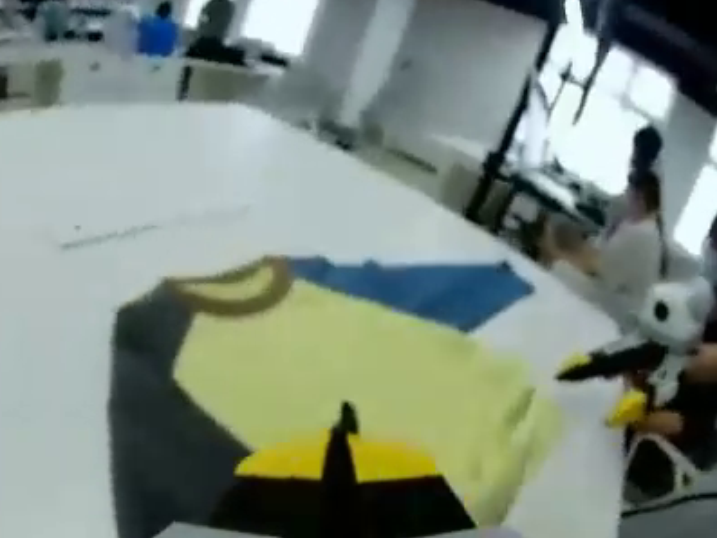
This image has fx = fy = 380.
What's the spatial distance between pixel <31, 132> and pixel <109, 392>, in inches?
24.1 inches
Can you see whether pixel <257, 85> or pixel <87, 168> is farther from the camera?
pixel <257, 85>
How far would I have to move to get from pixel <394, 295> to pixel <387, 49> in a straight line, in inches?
171.8 inches
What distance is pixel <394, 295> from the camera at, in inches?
17.2 inches
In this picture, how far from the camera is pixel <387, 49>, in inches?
155.3 inches
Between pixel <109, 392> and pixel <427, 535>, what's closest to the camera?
pixel <427, 535>
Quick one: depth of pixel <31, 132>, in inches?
18.8 inches
